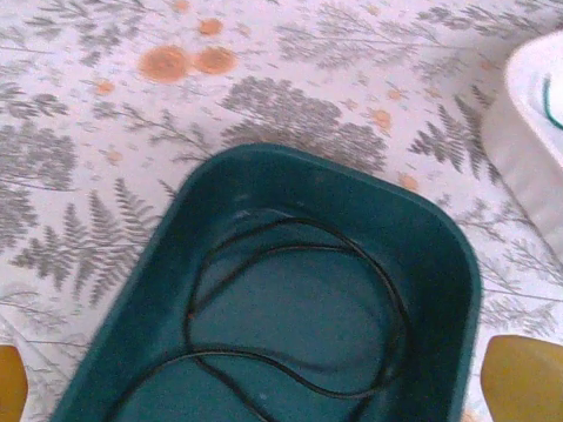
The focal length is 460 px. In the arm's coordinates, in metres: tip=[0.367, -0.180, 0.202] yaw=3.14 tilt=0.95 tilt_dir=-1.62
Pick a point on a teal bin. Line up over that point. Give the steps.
Teal bin: at (457, 268)
Going straight down, the gripper lands at: (233, 415)
Offset right in the picture ~ 0.115 m
Offset up in the picture ~ 0.064 m
Picture right, in the arm's axes = (cos(yaw), sin(yaw)) = (cos(3.14), sin(3.14)) = (-1.000, 0.002)
Picture up, in the arm's axes = (-sin(yaw), cos(yaw)) = (-0.002, -1.000)
Move = offset right * picture right + offset up * picture up = 0.115 * (-1.000, 0.002) + 0.064 * (-0.002, -1.000) = (-0.115, -0.064) m
Goal = tip + move = (0.367, -0.180) + (-0.115, -0.064) = (0.252, -0.244) m
Length of the move = sqrt((-0.115)**2 + (-0.064)**2) = 0.132 m
Already lined up (within 0.02 m)? 0.132 >= 0.02, so no
